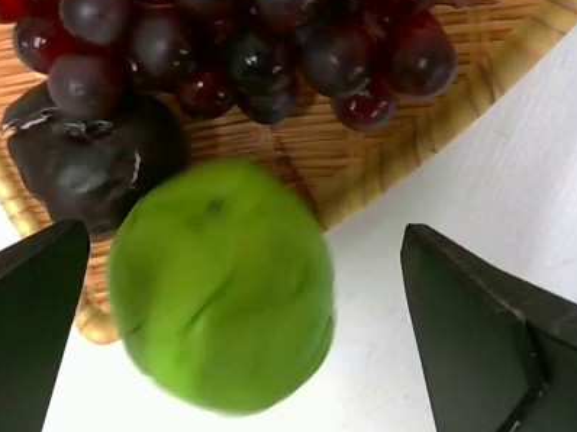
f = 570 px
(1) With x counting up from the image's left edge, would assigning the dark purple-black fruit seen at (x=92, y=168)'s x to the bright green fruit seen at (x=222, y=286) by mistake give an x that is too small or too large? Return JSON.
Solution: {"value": "too small"}
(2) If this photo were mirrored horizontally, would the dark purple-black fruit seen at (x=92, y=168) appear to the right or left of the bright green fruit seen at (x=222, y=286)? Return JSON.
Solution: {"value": "right"}
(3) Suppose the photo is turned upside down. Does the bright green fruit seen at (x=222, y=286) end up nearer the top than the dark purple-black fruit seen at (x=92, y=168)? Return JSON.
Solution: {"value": "yes"}
